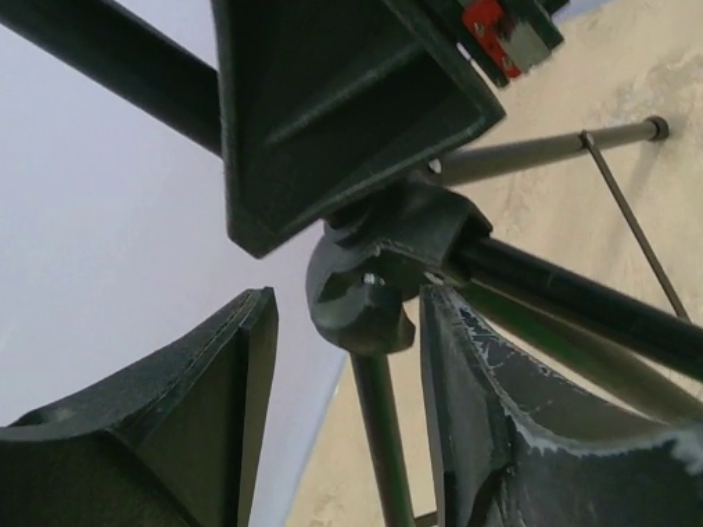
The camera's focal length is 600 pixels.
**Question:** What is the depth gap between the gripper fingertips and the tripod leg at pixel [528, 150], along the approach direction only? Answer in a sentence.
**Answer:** I'd say 4.9 in.

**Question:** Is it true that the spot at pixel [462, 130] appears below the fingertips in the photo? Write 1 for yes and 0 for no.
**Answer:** 0.

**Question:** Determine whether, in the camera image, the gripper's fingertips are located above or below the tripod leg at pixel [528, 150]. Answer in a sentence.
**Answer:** The gripper's fingertips appear below the tripod leg at pixel [528, 150] in the camera image.

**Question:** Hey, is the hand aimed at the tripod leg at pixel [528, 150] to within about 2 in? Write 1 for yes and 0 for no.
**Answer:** 0

